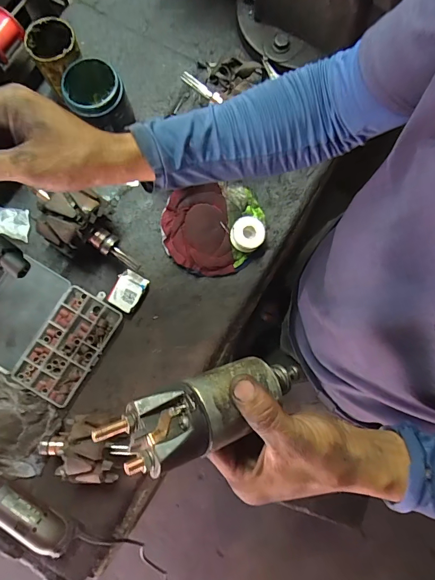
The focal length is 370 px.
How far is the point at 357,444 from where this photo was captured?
293 mm

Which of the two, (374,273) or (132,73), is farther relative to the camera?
(132,73)

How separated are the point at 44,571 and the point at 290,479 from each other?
504 mm

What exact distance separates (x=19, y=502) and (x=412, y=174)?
634 millimetres

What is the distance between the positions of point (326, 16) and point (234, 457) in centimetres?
65.1

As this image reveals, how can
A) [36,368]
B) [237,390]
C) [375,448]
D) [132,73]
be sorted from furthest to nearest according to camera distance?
[132,73] > [36,368] > [375,448] > [237,390]

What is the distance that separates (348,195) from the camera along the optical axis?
2.902ft

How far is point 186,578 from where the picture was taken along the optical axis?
126.0cm

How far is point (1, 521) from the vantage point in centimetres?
52.0

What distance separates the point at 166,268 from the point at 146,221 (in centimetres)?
9.0

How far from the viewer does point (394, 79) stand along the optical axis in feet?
0.957

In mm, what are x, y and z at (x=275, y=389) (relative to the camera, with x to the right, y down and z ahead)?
(44, 76, 285)

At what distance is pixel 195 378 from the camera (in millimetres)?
272

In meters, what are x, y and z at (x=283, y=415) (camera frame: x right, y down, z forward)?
(0.045, 0.087, 0.258)

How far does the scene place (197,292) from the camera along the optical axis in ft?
2.087

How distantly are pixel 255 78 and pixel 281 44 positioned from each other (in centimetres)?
6.8

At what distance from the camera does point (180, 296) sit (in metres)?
0.628

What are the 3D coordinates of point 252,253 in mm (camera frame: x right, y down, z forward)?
(59, -61, 630)

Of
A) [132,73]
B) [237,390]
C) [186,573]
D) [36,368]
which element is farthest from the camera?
[186,573]

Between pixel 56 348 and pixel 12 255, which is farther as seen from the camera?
pixel 56 348

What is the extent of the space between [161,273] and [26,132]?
0.360m

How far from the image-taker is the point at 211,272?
2.054ft

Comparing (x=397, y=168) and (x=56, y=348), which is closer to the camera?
(x=397, y=168)
